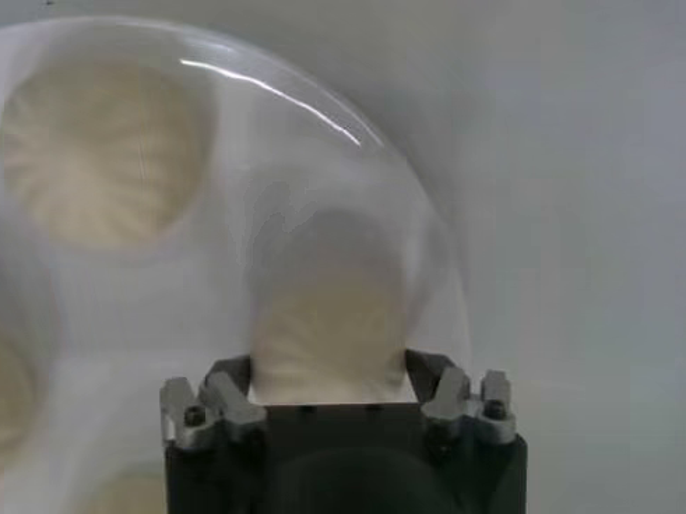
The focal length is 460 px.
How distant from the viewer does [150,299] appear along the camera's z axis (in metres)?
0.22

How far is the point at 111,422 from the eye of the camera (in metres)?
0.22

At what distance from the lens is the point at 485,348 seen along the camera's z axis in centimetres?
26.8

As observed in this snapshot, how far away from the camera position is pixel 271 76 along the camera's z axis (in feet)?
0.69

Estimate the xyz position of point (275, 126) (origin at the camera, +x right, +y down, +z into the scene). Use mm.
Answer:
(-32, -62, 219)

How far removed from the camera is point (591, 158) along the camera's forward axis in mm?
280

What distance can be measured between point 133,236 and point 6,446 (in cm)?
10.2

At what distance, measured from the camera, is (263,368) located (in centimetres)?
22.7

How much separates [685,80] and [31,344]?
0.40 metres

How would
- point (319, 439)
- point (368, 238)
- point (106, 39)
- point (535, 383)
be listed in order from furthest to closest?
point (535, 383) > point (368, 238) > point (106, 39) > point (319, 439)

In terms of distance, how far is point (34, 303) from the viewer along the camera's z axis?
205 millimetres

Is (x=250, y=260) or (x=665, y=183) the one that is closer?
(x=250, y=260)

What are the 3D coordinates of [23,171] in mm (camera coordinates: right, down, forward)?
(-129, -35, 178)

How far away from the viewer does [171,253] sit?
22.0 cm

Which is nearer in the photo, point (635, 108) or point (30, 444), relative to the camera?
point (30, 444)

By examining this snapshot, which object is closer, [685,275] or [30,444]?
[30,444]

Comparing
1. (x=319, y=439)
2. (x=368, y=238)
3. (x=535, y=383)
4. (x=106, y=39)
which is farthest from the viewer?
(x=535, y=383)

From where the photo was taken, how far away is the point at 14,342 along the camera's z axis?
0.20 m

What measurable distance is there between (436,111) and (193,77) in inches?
5.07

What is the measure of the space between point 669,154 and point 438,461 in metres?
0.26

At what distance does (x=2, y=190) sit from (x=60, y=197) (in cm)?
3.9

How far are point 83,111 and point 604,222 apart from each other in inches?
11.15

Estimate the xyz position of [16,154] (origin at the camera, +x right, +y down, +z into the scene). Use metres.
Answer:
(-0.130, -0.041, 0.176)
